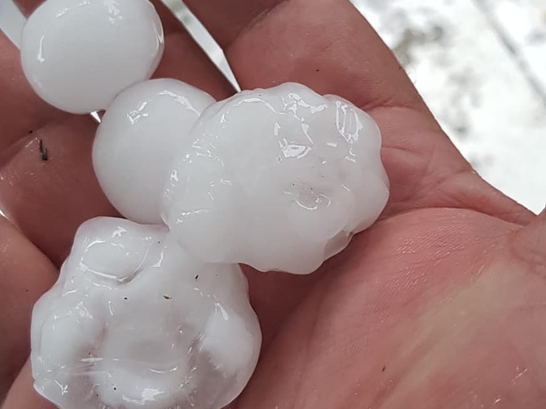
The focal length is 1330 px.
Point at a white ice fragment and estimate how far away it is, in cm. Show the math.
Position in the image: (141, 331)
Edges: (32, 316), (257, 351)
Apparent size = sqrt((257 - 32)**2 + (351 - 316)**2) = 228 px
True size ~ 3.9 cm
Distance from the camera = focal length * true size / apparent size = 1330 * 3.9 / 228 = 22.8 cm
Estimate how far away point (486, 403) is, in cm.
19.9
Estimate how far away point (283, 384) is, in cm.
22.8
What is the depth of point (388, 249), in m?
0.230
